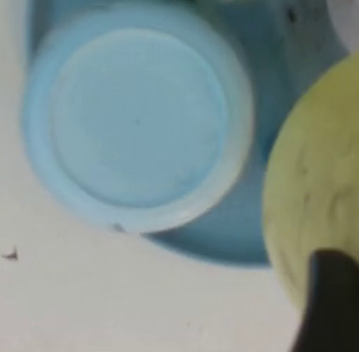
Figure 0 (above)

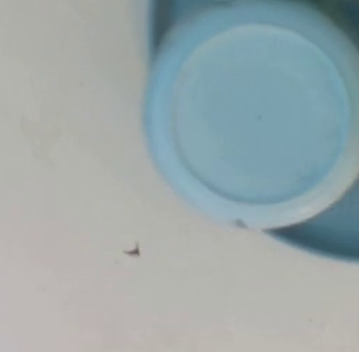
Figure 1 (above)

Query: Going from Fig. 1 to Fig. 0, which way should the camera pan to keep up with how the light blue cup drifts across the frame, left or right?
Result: Left
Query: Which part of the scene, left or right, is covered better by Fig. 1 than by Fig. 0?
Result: Left
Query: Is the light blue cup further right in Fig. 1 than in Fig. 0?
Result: Yes
